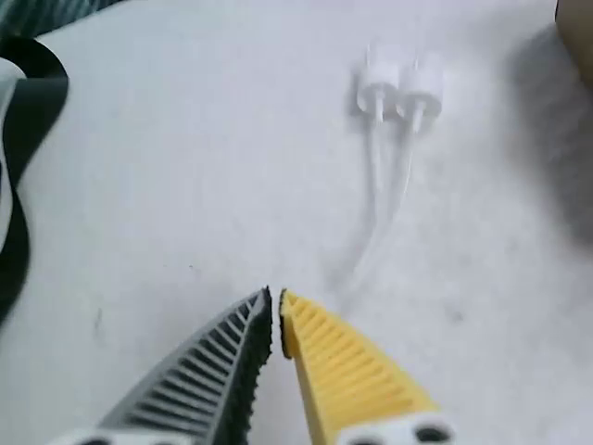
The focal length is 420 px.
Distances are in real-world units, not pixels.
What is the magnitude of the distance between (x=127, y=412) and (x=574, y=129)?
222 mm

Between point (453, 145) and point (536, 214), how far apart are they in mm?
56

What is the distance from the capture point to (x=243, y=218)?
0.259 m

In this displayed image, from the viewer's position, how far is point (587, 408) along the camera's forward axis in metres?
0.153

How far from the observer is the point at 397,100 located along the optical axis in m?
0.247

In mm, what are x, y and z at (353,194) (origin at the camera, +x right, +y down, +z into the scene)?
(31, -17, 236)

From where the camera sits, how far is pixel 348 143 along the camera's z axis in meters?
0.253

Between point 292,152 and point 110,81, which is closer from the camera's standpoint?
point 292,152

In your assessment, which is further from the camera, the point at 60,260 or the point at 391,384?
the point at 60,260

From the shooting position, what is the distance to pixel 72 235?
12.37 inches

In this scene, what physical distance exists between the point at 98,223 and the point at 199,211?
0.293ft

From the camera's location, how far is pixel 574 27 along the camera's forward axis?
8.23 inches

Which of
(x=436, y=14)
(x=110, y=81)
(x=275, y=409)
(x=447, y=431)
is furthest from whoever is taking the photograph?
(x=110, y=81)

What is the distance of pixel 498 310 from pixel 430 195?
6.6 centimetres

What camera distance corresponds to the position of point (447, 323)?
0.186 metres

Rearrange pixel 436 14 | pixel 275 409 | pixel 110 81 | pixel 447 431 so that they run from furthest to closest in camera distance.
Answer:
pixel 110 81 > pixel 436 14 > pixel 275 409 > pixel 447 431

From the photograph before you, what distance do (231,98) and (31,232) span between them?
0.191 metres

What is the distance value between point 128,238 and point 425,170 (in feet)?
0.660

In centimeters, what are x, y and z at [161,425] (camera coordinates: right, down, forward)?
(-2.6, 3.8, 7.9)

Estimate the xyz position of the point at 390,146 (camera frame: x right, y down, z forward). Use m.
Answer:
(0.053, -0.045, 0.239)

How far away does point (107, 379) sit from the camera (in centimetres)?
24.1

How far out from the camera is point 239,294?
0.235 meters

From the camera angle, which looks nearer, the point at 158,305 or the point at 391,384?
the point at 391,384
